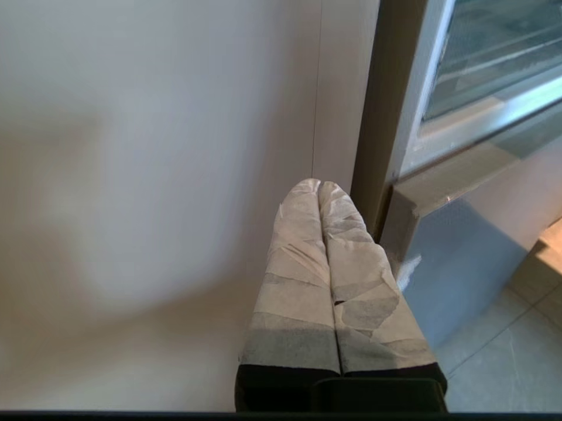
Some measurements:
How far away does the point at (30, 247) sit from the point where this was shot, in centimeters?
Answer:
28.0 centimeters from the camera.
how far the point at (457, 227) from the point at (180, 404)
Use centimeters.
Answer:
Best guess: 48.4 centimeters.
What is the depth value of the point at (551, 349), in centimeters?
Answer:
The depth is 112.7 centimeters.
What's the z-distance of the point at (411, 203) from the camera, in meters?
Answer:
About 0.474 meters.
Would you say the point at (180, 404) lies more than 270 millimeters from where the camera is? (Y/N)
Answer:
Y
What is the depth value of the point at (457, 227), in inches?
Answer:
Roughly 21.6 inches from the viewpoint.
